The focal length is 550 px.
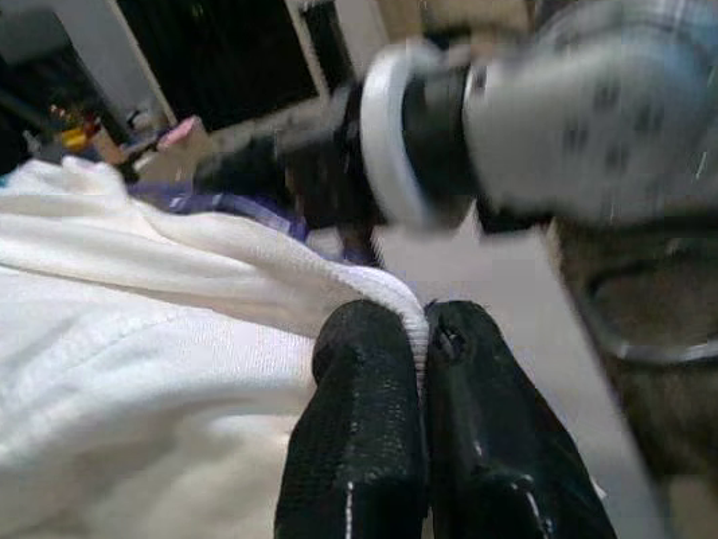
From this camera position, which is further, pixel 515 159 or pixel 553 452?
pixel 515 159

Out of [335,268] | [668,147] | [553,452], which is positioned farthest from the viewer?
[668,147]

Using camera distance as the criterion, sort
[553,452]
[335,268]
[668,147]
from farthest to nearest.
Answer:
[668,147] > [335,268] > [553,452]

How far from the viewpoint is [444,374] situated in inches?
2.86

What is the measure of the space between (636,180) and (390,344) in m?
0.109

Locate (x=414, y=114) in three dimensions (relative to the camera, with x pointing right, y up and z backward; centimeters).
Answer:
(1.8, 4.9, -17.2)

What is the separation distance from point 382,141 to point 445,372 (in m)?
0.112

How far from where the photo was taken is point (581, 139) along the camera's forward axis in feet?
0.484

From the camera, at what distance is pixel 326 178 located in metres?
0.193

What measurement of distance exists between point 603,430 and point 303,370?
226mm

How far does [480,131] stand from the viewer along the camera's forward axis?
16.3 cm

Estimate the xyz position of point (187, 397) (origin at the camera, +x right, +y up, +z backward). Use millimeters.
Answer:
(-34, -25, -108)

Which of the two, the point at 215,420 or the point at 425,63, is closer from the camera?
the point at 215,420

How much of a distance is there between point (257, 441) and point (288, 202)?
120 millimetres

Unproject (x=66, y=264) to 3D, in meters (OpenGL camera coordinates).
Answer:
(-0.080, 0.001, -0.150)

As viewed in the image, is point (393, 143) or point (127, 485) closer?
point (127, 485)

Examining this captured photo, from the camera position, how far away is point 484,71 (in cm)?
16.2

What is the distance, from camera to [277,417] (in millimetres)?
107

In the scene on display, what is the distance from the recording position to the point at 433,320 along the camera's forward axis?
0.282 feet

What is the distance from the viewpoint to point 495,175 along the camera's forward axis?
0.169 m

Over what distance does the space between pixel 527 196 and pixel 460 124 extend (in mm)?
31

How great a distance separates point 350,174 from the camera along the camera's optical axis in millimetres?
191

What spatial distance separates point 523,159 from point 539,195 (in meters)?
0.014
